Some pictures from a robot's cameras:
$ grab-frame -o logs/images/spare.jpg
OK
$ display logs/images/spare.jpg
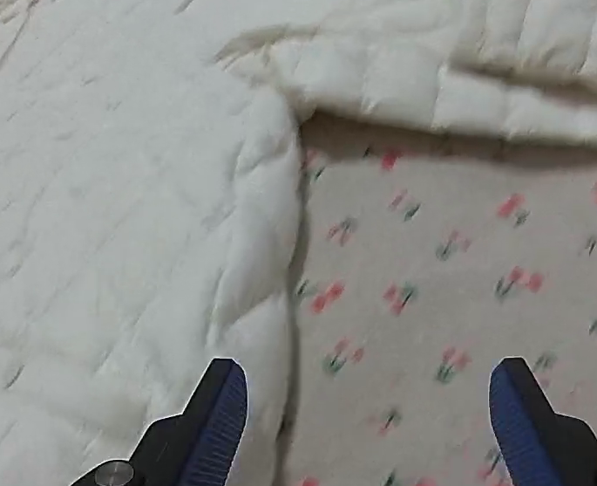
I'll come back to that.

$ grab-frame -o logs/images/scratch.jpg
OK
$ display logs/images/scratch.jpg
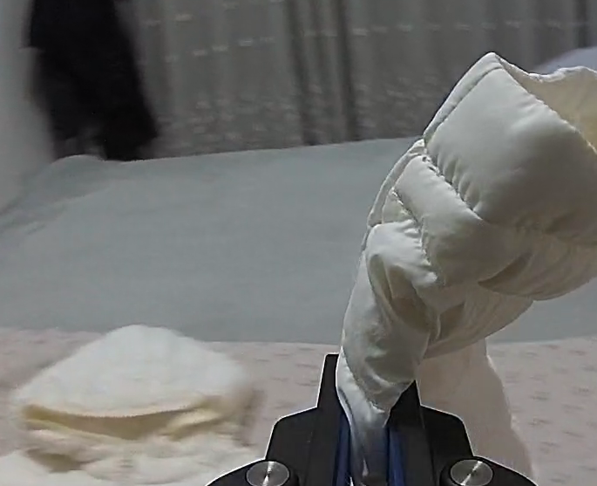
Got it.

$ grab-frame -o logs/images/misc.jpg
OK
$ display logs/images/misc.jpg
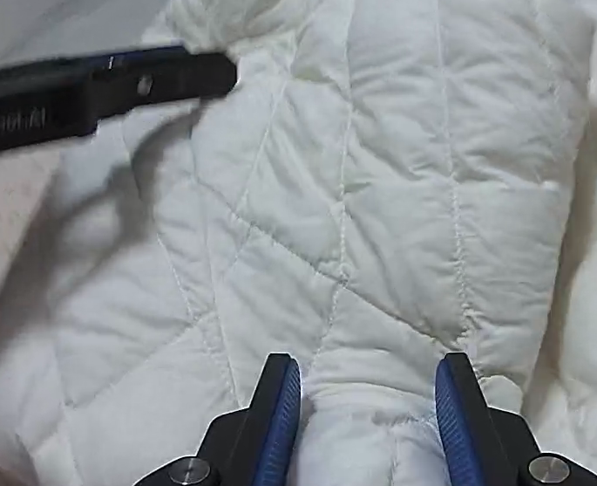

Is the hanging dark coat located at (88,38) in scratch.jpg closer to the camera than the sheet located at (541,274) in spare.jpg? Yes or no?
no

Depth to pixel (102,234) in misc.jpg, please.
184 mm

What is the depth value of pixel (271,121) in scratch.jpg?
2458 mm

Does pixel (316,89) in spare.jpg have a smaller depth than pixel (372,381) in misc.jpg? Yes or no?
no

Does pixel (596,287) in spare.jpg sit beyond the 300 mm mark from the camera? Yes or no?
no

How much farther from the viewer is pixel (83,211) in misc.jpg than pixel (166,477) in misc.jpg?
117 mm

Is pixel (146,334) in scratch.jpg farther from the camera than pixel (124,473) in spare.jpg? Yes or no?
yes

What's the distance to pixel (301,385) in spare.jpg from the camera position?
201 mm

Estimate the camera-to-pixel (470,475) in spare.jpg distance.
165 mm

